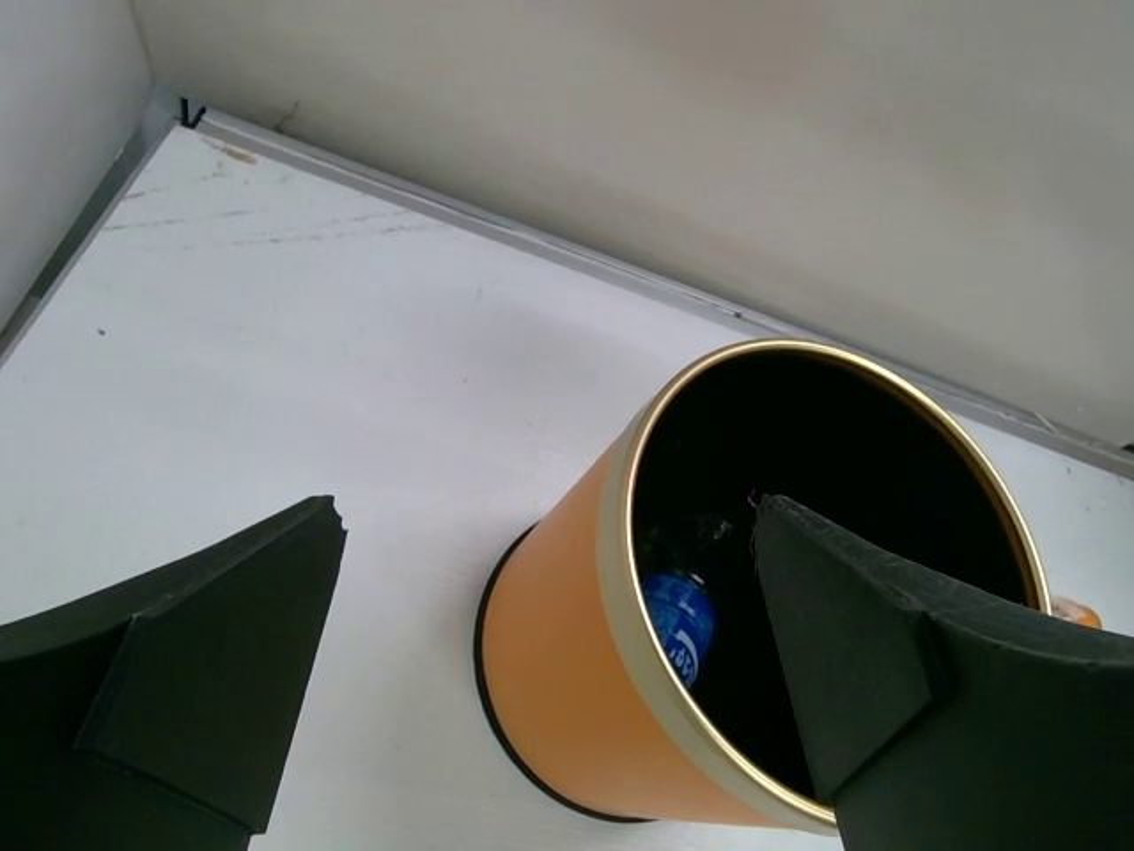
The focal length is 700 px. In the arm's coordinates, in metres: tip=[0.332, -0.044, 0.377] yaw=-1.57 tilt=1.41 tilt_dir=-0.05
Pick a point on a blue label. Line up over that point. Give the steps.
Blue label: pixel (679, 607)
Spot straight below the gripper: (384, 718)
Gap right in the image ≈ 0.159 m
Gap up in the image ≈ 0.057 m
Image right, in the arm's axes = (cos(yaw), sin(yaw)) = (cos(-1.57), sin(-1.57)) = (0.001, -1.000)
Image up, in the arm's axes = (-sin(yaw), cos(yaw)) = (1.000, 0.001)
Move = gap right × image right + gap up × image up = 0.159 × (0.001, -1.000) + 0.057 × (1.000, 0.001) = (0.057, -0.159) m
Target = tip + move = (0.332, -0.044) + (0.057, -0.159) = (0.389, -0.203) m
Distance to move = √(0.057² + (-0.159)²) = 0.169 m
Lined up already (within 0.02 m)? 0.169 ≥ 0.02, so no
